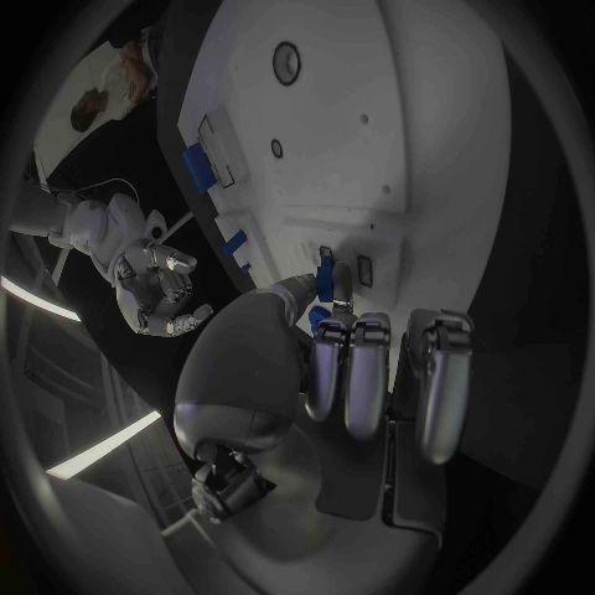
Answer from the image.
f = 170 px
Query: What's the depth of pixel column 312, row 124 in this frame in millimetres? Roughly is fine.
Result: 79 mm.
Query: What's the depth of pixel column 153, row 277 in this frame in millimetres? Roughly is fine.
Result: 197 mm.
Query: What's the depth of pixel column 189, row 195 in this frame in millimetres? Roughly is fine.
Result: 404 mm.
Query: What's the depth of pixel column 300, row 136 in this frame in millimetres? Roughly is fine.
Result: 89 mm.
